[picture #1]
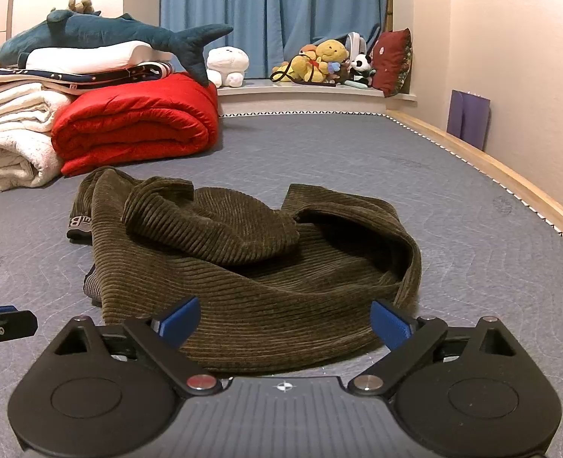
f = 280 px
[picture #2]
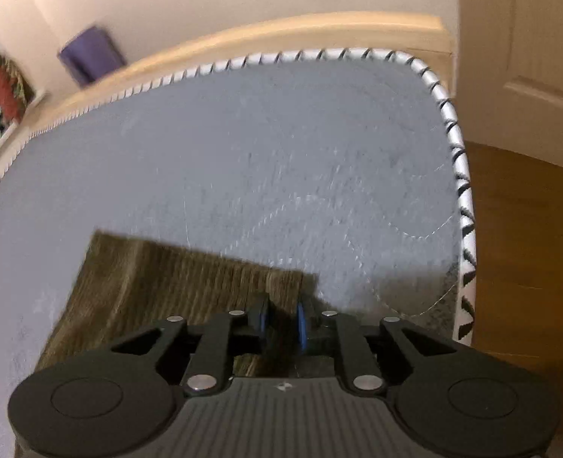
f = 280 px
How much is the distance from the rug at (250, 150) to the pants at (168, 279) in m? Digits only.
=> 0.131
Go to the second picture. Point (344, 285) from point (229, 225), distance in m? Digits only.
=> 0.093
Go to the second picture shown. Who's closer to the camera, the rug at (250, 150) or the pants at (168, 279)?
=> pants
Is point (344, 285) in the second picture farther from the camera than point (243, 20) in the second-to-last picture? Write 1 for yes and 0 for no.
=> 0
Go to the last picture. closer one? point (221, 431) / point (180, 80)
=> point (221, 431)
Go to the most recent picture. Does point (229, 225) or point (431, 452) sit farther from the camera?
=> point (229, 225)
